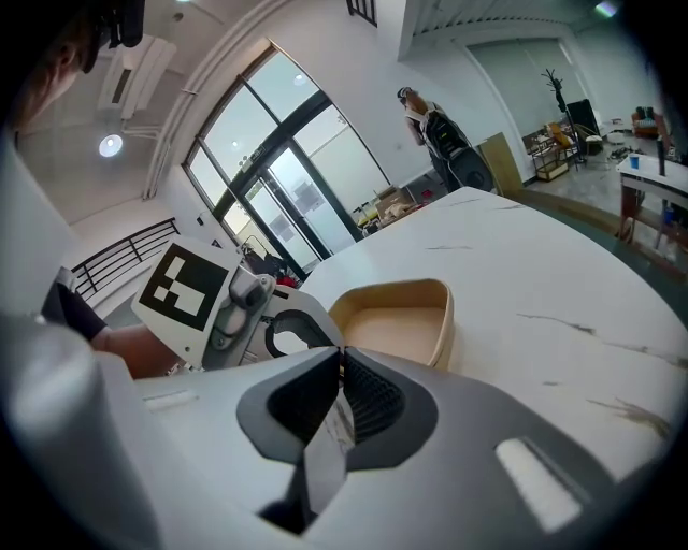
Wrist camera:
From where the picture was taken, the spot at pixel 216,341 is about 107mm away.
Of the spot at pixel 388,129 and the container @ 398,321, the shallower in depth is the container @ 398,321.
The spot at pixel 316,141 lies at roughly 2315mm from the camera.
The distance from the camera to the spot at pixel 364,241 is 633mm.
